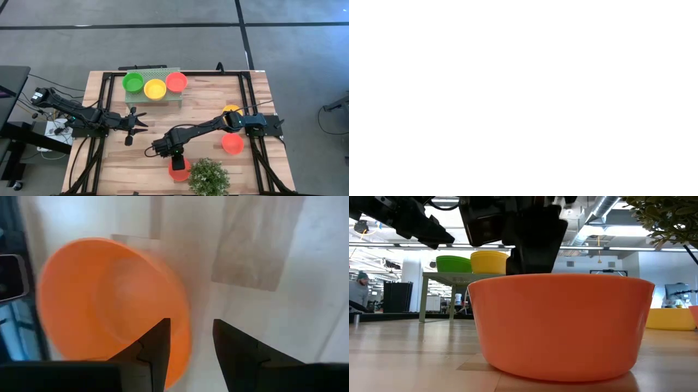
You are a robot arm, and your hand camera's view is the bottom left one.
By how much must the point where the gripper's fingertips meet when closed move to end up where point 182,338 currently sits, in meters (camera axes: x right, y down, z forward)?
(-0.006, 0.019, 0.041)

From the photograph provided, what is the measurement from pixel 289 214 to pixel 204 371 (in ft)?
0.459

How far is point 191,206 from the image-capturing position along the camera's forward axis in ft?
0.399

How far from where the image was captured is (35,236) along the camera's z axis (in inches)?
6.79

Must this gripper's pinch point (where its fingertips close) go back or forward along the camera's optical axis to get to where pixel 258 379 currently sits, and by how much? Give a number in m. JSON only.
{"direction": "back", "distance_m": 0.051}

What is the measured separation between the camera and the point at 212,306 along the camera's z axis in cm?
14.1

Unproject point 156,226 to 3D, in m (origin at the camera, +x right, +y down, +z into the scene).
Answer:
(-0.015, -0.052, 0.134)

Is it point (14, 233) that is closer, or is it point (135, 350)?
point (135, 350)

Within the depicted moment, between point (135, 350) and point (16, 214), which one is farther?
point (16, 214)

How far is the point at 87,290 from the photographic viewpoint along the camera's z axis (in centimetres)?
16.2

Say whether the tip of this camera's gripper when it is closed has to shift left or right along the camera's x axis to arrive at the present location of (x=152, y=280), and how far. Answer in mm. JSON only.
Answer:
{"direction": "left", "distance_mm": 30}

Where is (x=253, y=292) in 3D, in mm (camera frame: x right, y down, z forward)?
(56, -2, 128)

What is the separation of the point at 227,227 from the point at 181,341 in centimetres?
9.5

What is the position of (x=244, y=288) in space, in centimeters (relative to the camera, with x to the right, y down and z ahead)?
(5.0, -0.5, 12.9)

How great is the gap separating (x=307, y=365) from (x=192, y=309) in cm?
10.9

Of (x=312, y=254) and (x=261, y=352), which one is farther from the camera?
(x=312, y=254)

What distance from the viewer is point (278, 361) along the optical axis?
5.8 centimetres

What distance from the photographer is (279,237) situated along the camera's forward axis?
0.112 m

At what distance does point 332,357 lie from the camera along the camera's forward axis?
127mm

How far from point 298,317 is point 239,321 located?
40 millimetres

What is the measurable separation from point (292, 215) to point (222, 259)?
0.158 feet

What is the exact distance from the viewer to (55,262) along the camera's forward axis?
0.429 feet

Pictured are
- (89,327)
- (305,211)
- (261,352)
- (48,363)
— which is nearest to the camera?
(48,363)

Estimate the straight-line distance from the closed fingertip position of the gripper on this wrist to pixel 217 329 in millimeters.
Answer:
18

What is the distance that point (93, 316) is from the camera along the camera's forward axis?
17.2 cm

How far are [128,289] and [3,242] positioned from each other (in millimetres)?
145

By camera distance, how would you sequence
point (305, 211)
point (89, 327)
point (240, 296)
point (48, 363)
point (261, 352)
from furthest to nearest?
point (89, 327) → point (240, 296) → point (305, 211) → point (261, 352) → point (48, 363)
